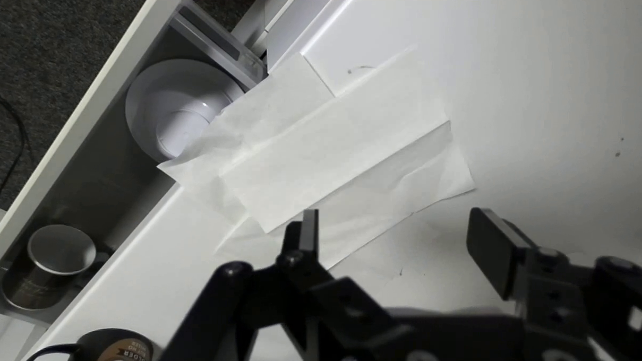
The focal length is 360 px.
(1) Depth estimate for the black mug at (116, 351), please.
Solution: It's about 40.0 cm away.
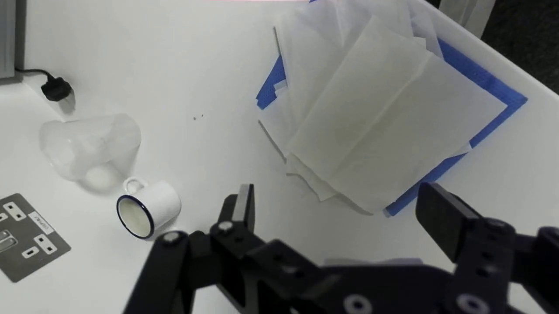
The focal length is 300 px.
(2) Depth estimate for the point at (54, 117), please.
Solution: It's about 67.4 cm away.
